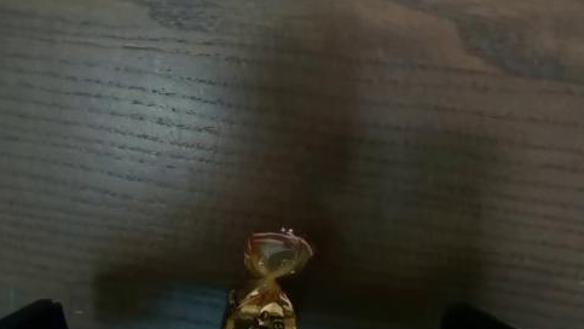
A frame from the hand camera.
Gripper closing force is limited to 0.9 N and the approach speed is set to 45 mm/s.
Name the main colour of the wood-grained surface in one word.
Brown
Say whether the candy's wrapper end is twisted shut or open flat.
twisted shut
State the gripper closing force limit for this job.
0.9 N
Estimate depth: pixel 544,71. (Unit: mm) Return JSON.
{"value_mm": 110}
how far away is pixel 165,151 from the camera in this shot
(Unit: mm) Return JSON.
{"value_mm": 106}
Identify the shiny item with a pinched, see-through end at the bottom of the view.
It is a wrapped candy.
Where along the depth axis is the worktop at 119,104, counting from the camera in mm? Return JSON.
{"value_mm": 105}
